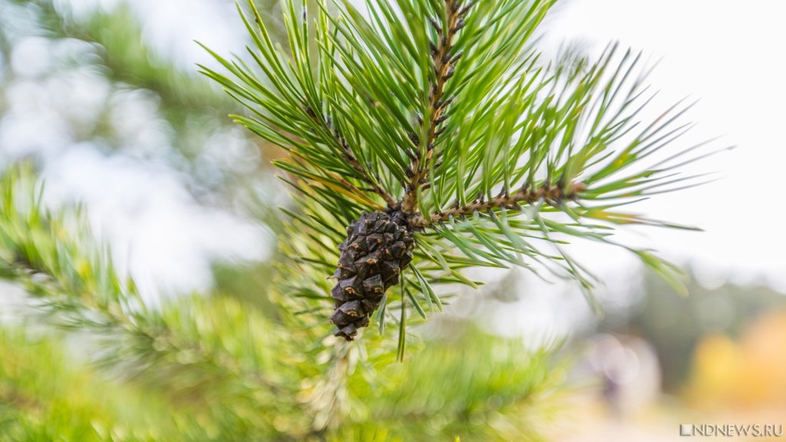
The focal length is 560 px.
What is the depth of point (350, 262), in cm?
18.4
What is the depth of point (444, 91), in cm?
16.6
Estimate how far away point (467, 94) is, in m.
0.168
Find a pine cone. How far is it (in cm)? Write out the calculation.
Pixel: (368, 268)
Opposite edges: (341, 336), (394, 212)
Size in pixels = √((394 - 341)² + (336 - 212)²) = 135 px
True size ≈ 4.5 cm
Depth = focal length · true size / size in pixels = 560 · 4.5 / 135 = 18.7 cm
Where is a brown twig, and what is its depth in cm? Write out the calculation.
Pixel: (502, 202)
Opposite edges: (407, 222), (584, 187)
Size in pixels = √((584 - 407)² + (222 - 187)²) = 180 px
True size ≈ 5.4 cm
Depth = focal length · true size / size in pixels = 560 · 5.4 / 180 = 16.8 cm
